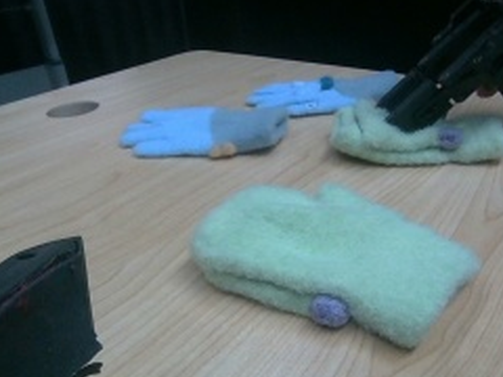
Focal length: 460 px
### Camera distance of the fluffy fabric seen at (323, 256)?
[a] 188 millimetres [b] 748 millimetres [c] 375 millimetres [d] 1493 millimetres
a

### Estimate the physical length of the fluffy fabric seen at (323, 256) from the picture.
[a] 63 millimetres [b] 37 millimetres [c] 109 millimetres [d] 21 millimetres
c

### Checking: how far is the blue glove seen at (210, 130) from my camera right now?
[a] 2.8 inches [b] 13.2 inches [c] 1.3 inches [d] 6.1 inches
b

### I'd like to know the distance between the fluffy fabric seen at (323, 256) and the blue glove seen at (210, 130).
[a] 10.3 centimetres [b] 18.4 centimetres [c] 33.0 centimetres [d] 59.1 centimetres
b

